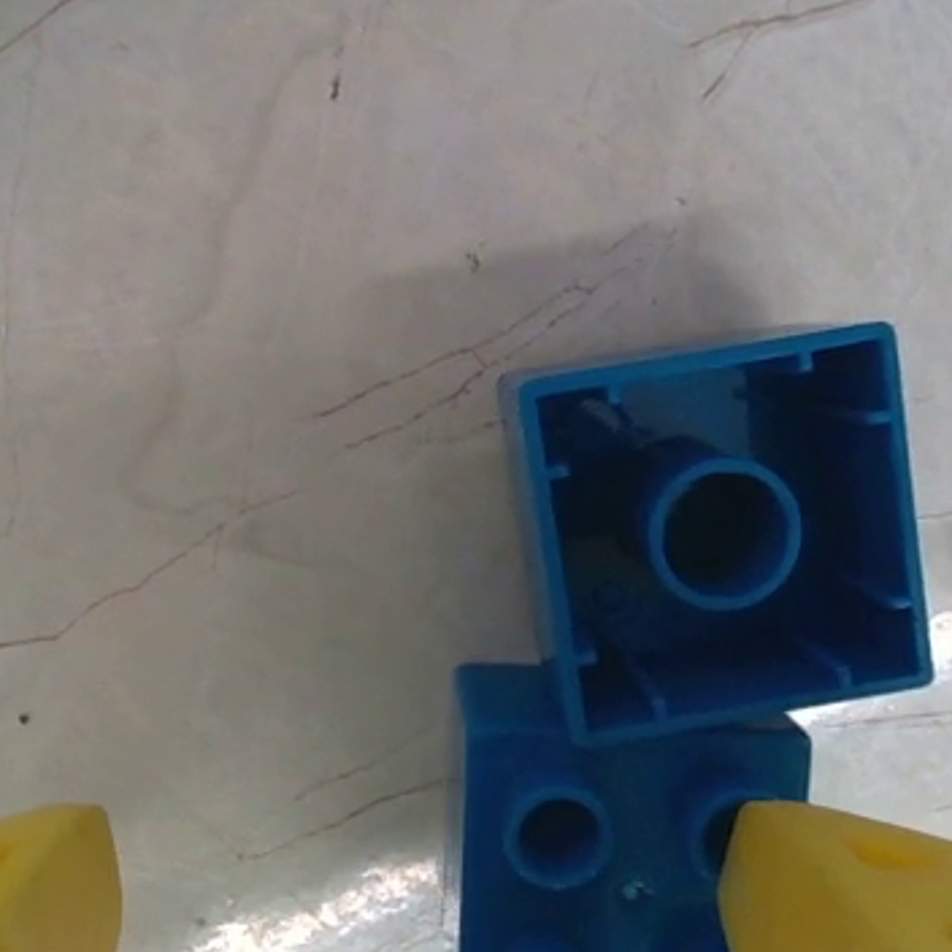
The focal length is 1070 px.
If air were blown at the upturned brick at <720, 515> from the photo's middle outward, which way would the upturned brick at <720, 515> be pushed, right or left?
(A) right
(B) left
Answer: (A)
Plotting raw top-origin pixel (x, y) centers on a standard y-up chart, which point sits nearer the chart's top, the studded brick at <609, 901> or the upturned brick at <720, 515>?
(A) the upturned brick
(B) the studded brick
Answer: (B)
